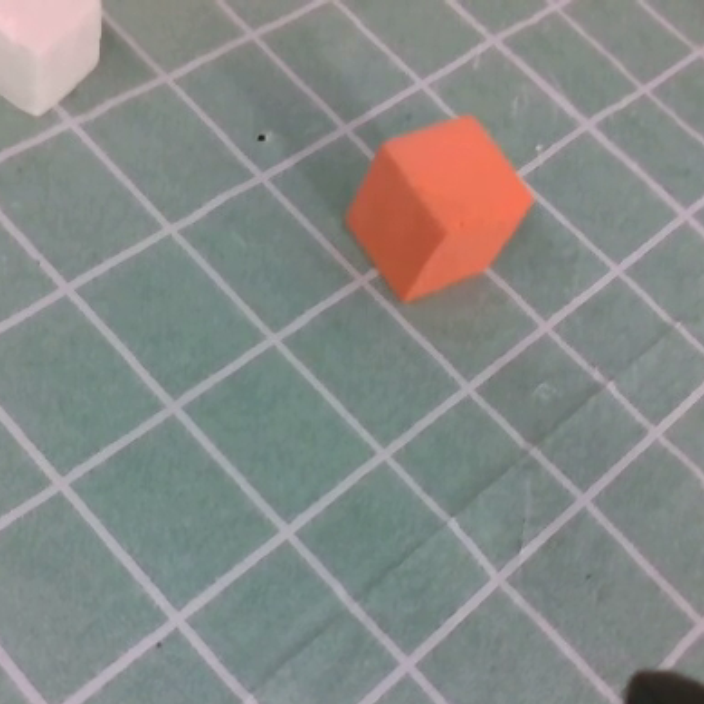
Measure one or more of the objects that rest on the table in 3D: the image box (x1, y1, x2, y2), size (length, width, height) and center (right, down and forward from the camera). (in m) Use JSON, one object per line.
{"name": "orange cube", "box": [347, 118, 532, 302], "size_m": [0.039, 0.038, 0.038], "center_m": [0.025, -0.041, 0.352]}

